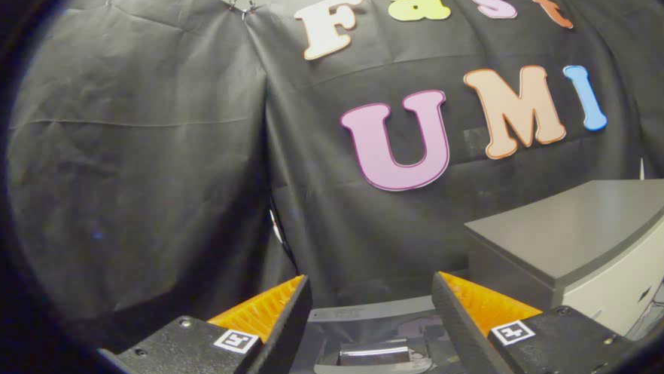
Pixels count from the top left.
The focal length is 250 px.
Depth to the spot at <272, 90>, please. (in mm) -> 679 mm.
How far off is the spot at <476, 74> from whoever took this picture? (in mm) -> 530 mm.
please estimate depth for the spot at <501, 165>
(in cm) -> 53.4 cm.
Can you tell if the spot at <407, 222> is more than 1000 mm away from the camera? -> Nope.
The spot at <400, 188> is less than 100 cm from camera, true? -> Yep.
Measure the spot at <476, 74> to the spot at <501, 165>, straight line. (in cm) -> 30.4 cm.
